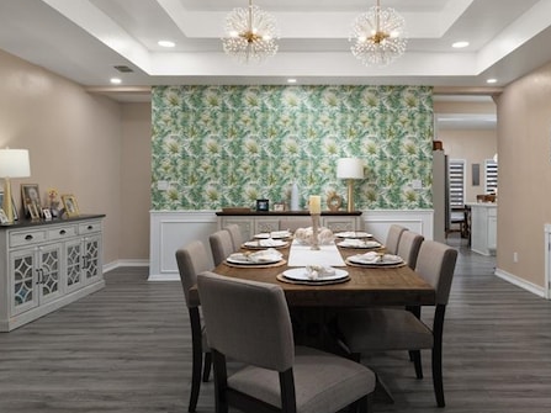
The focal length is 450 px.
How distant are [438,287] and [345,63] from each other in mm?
3458

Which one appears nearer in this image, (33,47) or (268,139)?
(33,47)

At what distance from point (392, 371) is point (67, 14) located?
345cm

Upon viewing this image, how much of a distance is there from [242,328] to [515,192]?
15.4 ft

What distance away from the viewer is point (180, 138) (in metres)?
5.69

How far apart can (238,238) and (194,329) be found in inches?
60.4

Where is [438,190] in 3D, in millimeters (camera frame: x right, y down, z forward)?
(2539, -250, 6749)

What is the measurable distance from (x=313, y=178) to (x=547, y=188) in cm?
263

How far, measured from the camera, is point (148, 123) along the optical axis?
6.87 meters

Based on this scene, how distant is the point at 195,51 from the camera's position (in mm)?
5040

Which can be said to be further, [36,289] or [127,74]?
[127,74]

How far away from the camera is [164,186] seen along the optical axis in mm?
5722

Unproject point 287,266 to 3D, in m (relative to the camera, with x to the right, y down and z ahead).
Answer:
(0.07, 0.32, 2.40)

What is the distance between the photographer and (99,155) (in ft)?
20.6

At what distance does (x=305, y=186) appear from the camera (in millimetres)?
5589

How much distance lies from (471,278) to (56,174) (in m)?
5.11

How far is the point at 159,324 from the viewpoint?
386 centimetres

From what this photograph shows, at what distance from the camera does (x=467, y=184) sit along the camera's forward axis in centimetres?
1038

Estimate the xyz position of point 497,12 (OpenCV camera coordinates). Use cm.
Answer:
(191, -166, 363)

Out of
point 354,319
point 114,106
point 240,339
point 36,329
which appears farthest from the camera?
point 114,106

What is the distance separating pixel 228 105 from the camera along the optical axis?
18.5 ft

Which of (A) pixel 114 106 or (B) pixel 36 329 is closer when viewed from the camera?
(B) pixel 36 329

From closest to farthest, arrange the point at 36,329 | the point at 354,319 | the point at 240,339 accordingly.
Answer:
the point at 240,339, the point at 354,319, the point at 36,329
